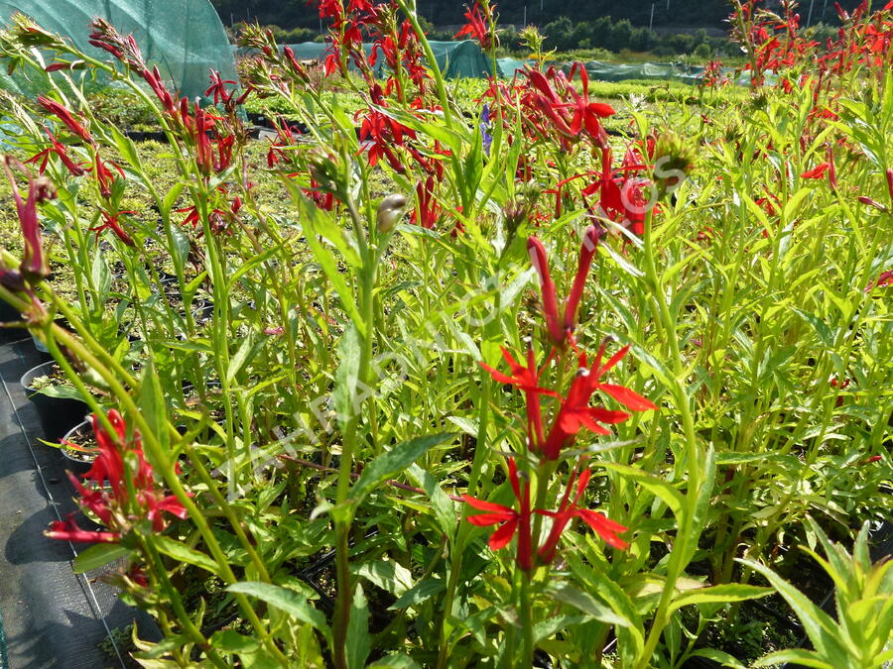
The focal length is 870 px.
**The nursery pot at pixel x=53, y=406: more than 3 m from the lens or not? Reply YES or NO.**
NO.

